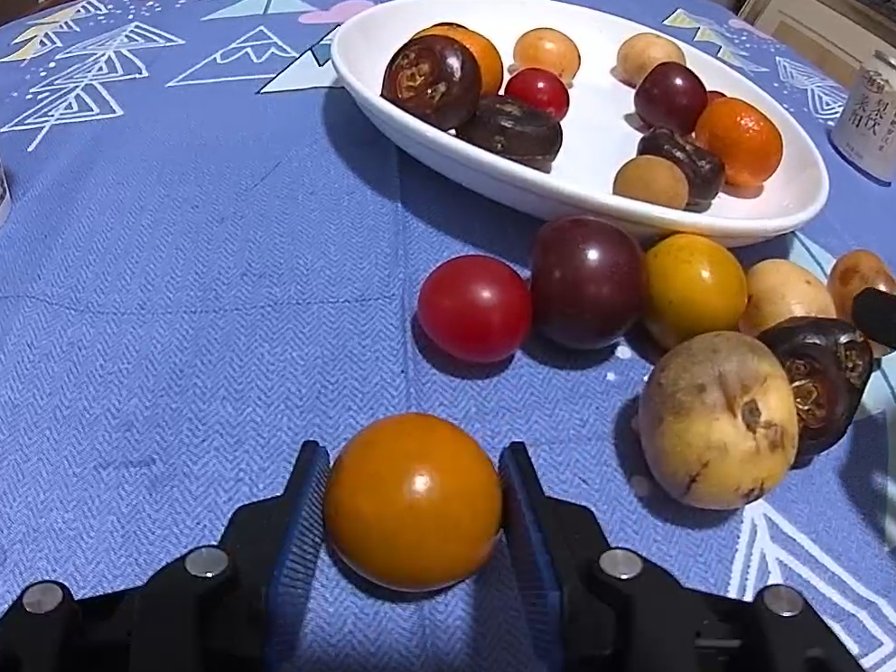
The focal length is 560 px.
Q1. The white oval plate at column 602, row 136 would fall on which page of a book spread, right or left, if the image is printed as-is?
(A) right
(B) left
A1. A

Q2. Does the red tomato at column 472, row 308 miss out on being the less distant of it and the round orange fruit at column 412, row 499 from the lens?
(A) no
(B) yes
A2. B

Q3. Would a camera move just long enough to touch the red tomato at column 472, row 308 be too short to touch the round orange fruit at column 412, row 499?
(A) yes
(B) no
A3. B

